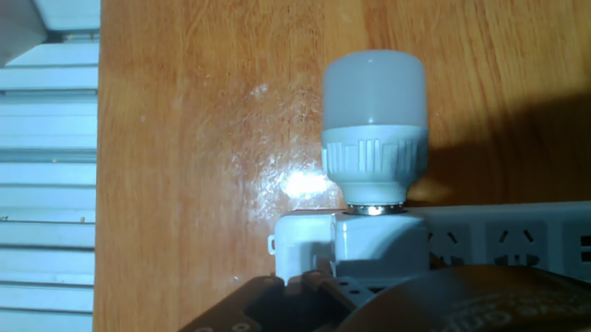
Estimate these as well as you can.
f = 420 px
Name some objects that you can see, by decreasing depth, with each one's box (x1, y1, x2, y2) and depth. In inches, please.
- white power strip: [269, 201, 591, 281], 9.1 in
- white bulb socket adapter: [321, 51, 428, 215], 7.4 in

